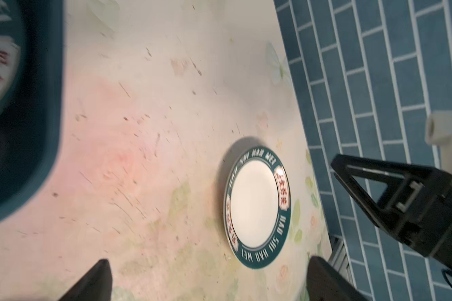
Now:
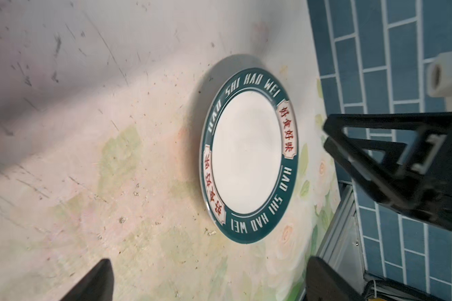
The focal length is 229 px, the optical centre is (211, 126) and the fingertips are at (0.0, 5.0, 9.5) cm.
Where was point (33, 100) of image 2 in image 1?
[145, 165]
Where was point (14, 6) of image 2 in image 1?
[143, 121]
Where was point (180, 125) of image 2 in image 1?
[212, 182]
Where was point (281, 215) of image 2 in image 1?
[278, 253]
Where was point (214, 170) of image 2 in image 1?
[231, 212]
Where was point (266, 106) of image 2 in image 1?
[266, 171]
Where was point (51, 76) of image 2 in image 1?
[154, 153]
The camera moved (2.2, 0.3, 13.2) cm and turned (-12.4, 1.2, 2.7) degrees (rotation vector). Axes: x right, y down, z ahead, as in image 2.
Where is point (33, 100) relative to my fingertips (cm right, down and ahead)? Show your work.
Match in image 1: (145, 165)
Lens distortion: small
With the camera's turn undone = (145, 165) rotated by (12.4, -1.2, -2.7) degrees = (141, 118)
Parallax in x = 141 - 33 = 108 px
Pixels from centre = 141 - 211 = -70 px
Depth = (focal length × move right - pixels from centre × move ahead) / parallax = (229 × 2.2 - (-70) × 13.2) / 108 = (503.8 - (-924)) / 108 = 1427.8 / 108 = 13.2 cm
Right of the camera = (x - centre x) × depth / focal length = (33 - 211) × 13.2 / 229 = -10.3 cm
Down from the camera = (y - centre y) × depth / focal length = (100 - 126) × 13.2 / 229 = -1.5 cm
From the fingertips = (right, down, depth) - fingertips = (-10.3, -1.5, 13.2) - (0.0, 5.0, 9.5) = (-10.3, -6.5, 3.7) cm
Would closing now pinch that exact spot? no
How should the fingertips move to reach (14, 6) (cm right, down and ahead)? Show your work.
Match in image 1: (143, 121)
Lens distortion: small
With the camera's turn undone = (143, 121) rotated by (12.4, -1.2, -2.7) degrees = (134, 74)
Parallax in x = 134 - 14 = 120 px
Pixels from centre = 134 - 211 = -77 px
Depth = (focal length × move right - pixels from centre × move ahead) / parallax = (229 × 2.2 - (-77) × 13.2) / 120 = (503.8 - (-1016.4)) / 120 = 1520.2 / 120 = 12.7 cm
Right of the camera ≈ -11.0 cm
Down from the camera ≈ -6.3 cm
From the fingertips = (right, down, depth) - fingertips = (-11.0, -6.3, 12.7) - (0.0, 5.0, 9.5) = (-11.0, -11.3, 3.2) cm
Would closing now pinch that exact spot? no
